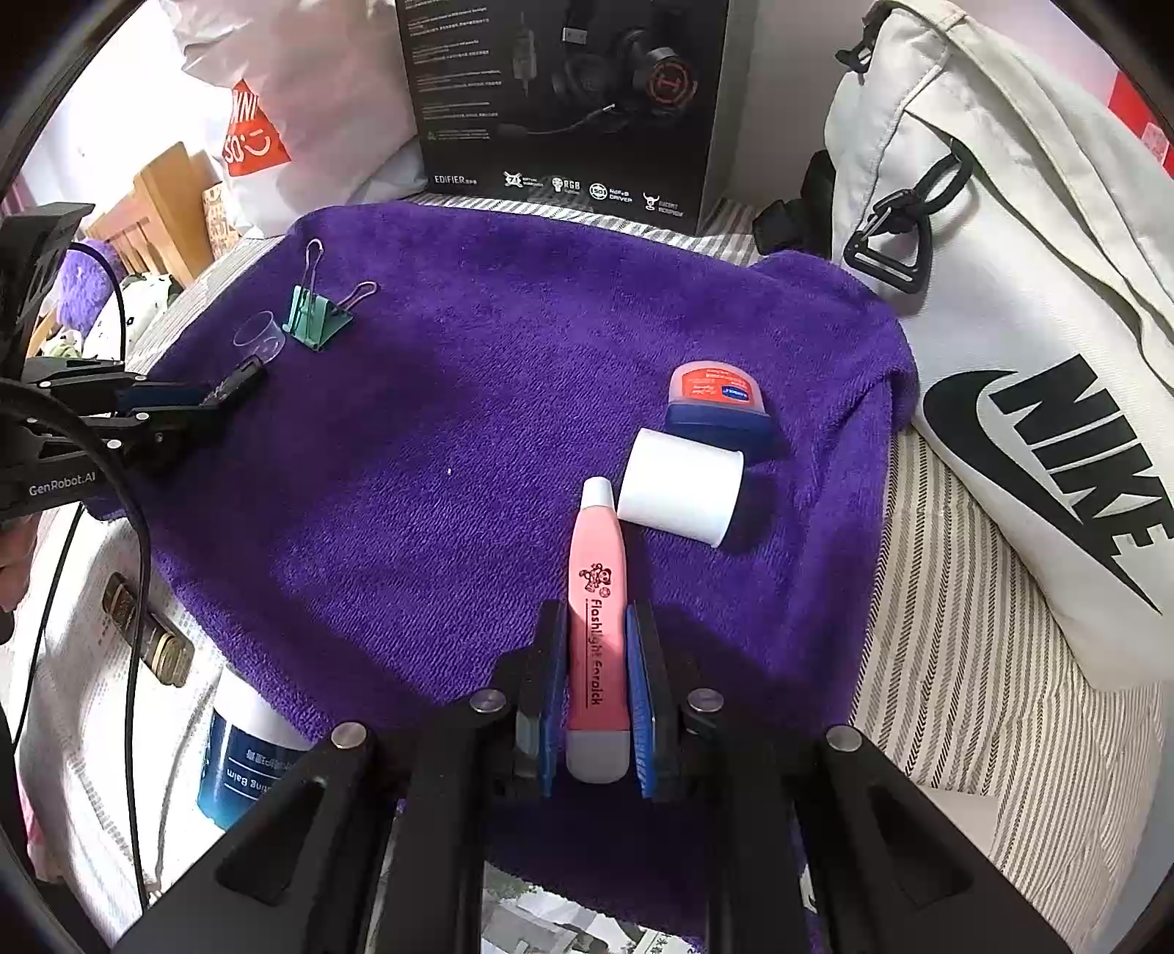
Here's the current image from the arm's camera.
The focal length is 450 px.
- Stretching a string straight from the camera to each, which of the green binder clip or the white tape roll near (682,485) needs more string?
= the green binder clip
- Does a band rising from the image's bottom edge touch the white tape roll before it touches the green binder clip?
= yes
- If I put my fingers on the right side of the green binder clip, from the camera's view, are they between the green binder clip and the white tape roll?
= yes
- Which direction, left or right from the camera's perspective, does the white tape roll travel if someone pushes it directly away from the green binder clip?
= right
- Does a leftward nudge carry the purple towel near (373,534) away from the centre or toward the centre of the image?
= away from the centre
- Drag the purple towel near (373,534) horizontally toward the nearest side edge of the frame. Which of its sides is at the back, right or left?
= right
